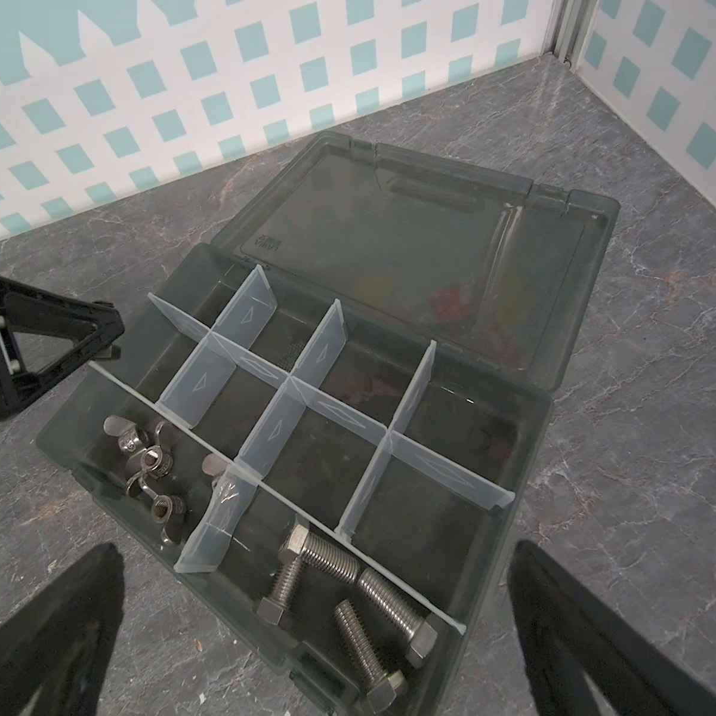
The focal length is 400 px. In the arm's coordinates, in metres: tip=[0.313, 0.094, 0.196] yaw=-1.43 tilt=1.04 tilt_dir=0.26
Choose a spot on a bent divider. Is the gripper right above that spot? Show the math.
Bent divider: at (214, 527)
Going straight down, the gripper lands at: (372, 596)
Error right in the picture ~ -0.091 m
Error up in the picture ~ 0.035 m
Picture right, in the arm's axes = (cos(yaw), sin(yaw)) = (cos(-1.43), sin(-1.43)) = (0.140, -0.990)
Picture up, in the arm's axes = (-sin(yaw), cos(yaw)) = (0.990, 0.140)
Move = error right * picture right + error up * picture up = -0.091 * (0.140, -0.990) + 0.035 * (0.990, 0.140) = (0.022, 0.095) m
Goal = tip + move = (0.313, 0.094) + (0.022, 0.095) = (0.335, 0.189) m
Length of the move = sqrt(0.022**2 + 0.095**2) = 0.098 m
Lined up (within 0.02 m)? 0.098 >= 0.02, so no
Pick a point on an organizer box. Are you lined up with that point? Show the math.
Organizer box: at (528, 444)
Going straight down, the gripper lands at: (372, 596)
Error right in the picture ~ 0.102 m
Error up in the picture ~ 0.072 m
Picture right, in the arm's axes = (cos(yaw), sin(yaw)) = (cos(-1.43), sin(-1.43)) = (0.140, -0.990)
Picture up, in the arm's axes = (-sin(yaw), cos(yaw)) = (0.990, 0.140)
Move = error right * picture right + error up * picture up = 0.102 * (0.140, -0.990) + 0.072 * (0.990, 0.140) = (0.086, -0.091) m
Goal = tip + move = (0.313, 0.094) + (0.086, -0.091) = (0.399, 0.003) m
Length of the move = sqrt(0.086**2 + (-0.091)**2) = 0.125 m
Lined up (within 0.02 m)? 0.125 >= 0.02, so no
